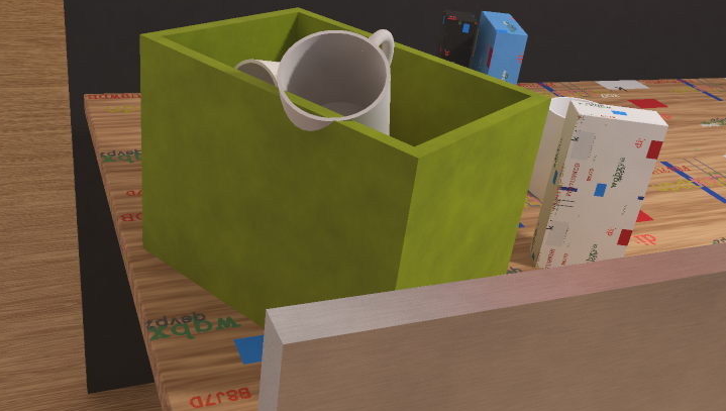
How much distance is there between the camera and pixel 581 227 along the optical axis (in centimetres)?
80.7

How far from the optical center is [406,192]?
20.87 inches

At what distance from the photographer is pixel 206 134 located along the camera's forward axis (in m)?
0.65

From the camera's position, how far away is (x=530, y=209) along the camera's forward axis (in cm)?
95.3

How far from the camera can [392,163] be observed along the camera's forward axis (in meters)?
0.53

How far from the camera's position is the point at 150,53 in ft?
2.18

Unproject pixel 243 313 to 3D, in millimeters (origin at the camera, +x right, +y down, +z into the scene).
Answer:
(-108, 98, 696)

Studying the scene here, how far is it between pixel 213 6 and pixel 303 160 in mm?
750

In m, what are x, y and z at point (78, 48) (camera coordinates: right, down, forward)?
(-0.444, -0.244, 1.199)

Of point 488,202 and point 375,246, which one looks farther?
point 488,202

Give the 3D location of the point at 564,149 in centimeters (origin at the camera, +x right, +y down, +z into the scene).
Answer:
(20.5, -5.6, 77.6)

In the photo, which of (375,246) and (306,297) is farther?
(306,297)

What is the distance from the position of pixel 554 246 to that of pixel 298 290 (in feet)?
1.04

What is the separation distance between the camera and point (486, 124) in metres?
0.58

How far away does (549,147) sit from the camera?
0.95 m

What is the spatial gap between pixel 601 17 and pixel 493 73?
2.340 ft

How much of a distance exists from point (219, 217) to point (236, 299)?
3.09 inches

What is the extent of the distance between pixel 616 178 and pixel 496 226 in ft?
0.59

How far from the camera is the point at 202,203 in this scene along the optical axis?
684mm

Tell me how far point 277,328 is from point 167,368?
39.3cm
